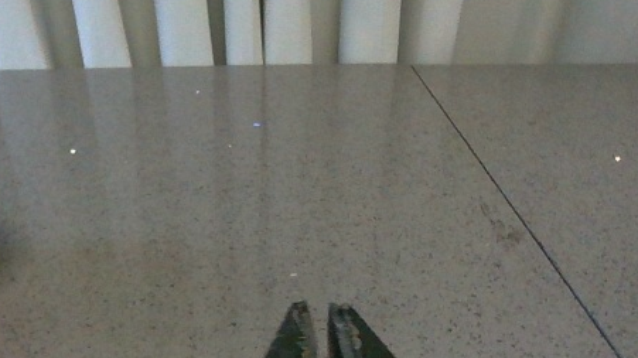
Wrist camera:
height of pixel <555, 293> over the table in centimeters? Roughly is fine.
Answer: 0 centimetres
